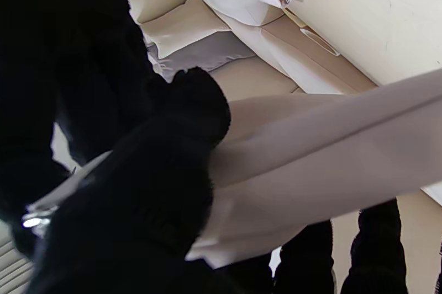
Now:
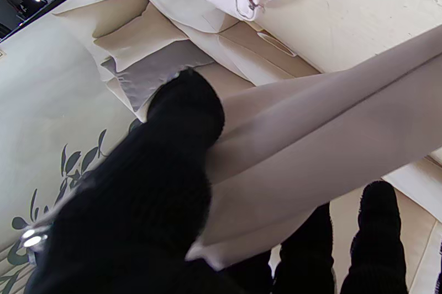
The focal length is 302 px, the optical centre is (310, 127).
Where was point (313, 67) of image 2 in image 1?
[357, 68]
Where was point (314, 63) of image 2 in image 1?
[359, 64]
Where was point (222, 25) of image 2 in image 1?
[264, 18]
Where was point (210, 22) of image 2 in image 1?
[252, 15]
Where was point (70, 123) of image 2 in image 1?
hidden
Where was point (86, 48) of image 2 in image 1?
hidden
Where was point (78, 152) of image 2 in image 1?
hidden
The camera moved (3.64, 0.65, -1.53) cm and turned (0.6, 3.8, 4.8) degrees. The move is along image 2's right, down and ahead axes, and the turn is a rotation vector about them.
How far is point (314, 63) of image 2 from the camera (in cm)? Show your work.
Match in image 1: (359, 64)
Lens distortion: small
With the camera's turn undone = (359, 64) rotated by (-0.6, -3.8, -4.8) degrees = (333, 65)
Parallax in x = 333 − 314 = 19 px
Pixels from centre = 333 − 310 = 23 px
Depth = (focal length × move right − pixels from centre × move ahead) ÷ parallax = (302 × 3.64 − 23 × (-1.53)) ÷ 19 = (1099.28 − (-35.19)) ÷ 19 = 1134.47 ÷ 19 = 59.7 cm
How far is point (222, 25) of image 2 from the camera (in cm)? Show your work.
Match in image 1: (264, 18)
Lens distortion: small
With the camera's turn undone = (264, 18) rotated by (-0.6, -3.8, -4.8) degrees = (235, 25)
Parallax in x = 235 − 222 = 13 px
Pixels from centre = 235 − 310 = -75 px
Depth = (focal length × move right − pixels from centre × move ahead) ÷ parallax = (302 × 3.64 − (-75) × (-1.53)) ÷ 13 = (1099.28 − 114.75) ÷ 13 = 984.53 ÷ 13 = 75.7 cm
